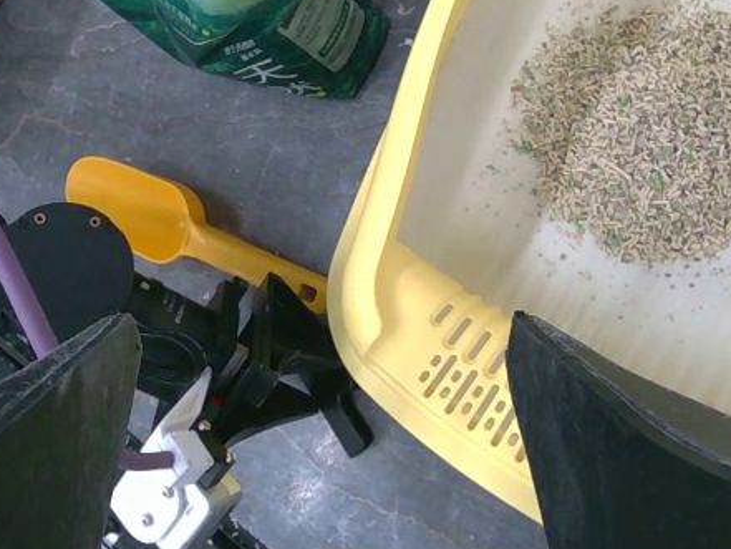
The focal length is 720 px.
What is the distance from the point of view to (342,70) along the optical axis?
1.537 feet

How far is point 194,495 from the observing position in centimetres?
31.5

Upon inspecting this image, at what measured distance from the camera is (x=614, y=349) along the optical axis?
1.360 ft

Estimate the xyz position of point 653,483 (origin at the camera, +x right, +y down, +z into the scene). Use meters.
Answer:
(0.033, 0.024, 0.086)

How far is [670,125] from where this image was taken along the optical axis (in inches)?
15.26

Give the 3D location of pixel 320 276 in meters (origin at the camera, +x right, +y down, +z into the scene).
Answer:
(-0.031, 0.001, 0.481)

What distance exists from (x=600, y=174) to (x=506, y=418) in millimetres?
156

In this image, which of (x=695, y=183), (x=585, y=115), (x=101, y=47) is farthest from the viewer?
(x=101, y=47)

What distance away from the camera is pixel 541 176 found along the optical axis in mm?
436

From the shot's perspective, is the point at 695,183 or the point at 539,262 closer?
the point at 695,183

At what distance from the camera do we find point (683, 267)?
40.2cm

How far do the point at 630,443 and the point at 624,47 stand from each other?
1.232ft

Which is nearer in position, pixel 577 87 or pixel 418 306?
pixel 418 306

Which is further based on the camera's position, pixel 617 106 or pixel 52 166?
pixel 52 166

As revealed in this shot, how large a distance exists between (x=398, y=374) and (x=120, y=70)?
388 mm

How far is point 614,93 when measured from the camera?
1.333 feet

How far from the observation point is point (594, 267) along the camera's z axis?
0.421 metres

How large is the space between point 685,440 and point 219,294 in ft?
1.126

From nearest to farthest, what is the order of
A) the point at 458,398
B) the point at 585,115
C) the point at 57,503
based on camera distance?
the point at 57,503 → the point at 458,398 → the point at 585,115

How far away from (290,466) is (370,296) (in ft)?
0.598

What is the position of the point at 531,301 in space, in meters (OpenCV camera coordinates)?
(0.099, 0.016, 0.434)

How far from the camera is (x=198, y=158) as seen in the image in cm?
55.0
